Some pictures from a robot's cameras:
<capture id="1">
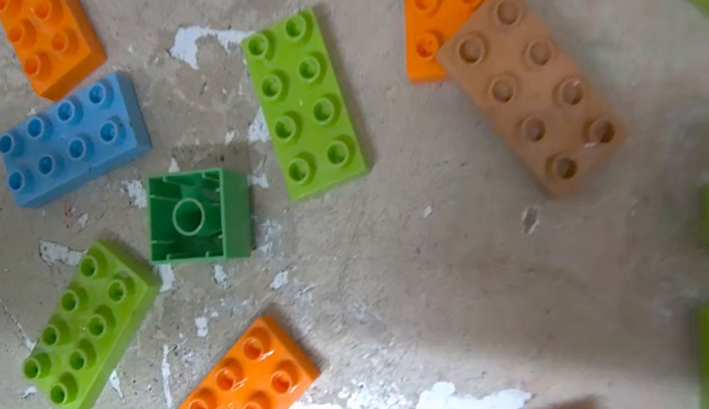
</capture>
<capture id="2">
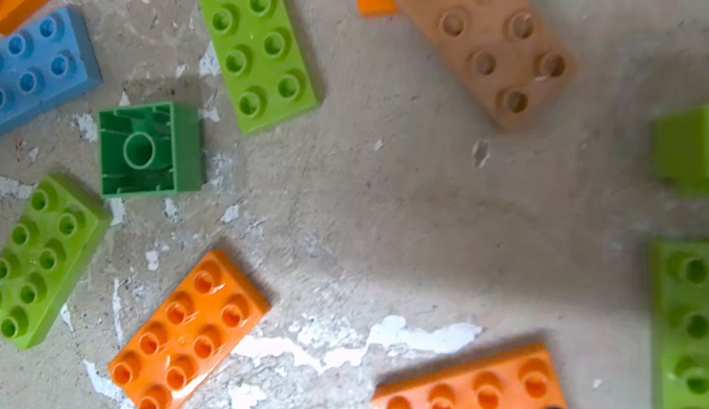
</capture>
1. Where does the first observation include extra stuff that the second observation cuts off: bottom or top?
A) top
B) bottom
A
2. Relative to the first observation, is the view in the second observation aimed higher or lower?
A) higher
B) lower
B
